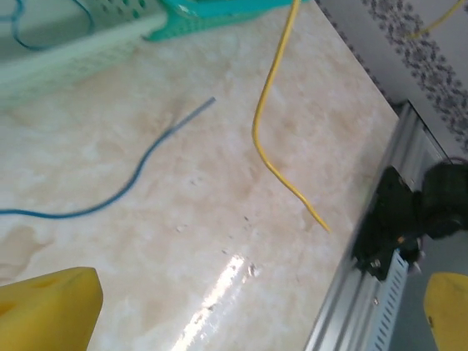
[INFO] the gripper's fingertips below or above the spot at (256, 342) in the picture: above
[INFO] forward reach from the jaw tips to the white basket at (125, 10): 261 mm
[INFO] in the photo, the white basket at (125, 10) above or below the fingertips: above
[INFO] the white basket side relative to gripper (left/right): left
